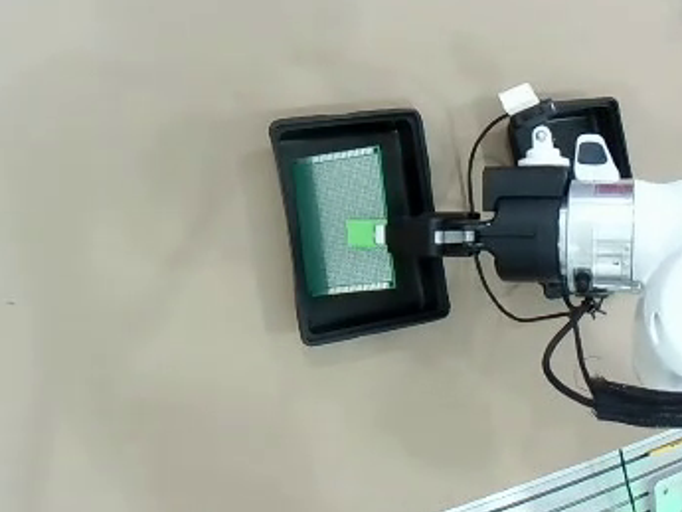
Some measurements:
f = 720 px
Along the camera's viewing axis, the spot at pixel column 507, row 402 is 68.3 centimetres out.
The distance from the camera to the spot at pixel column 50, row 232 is 55.4 centimetres.
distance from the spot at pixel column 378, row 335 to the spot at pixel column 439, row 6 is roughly 32.3 centimetres
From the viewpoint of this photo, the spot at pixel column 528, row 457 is 69.1 centimetres away.
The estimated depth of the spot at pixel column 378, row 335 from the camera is 64.2 centimetres.
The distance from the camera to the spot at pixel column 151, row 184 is 58.1 centimetres.
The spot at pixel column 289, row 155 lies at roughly 61.6 centimetres from the camera.
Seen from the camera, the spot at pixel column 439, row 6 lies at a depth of 66.7 centimetres.
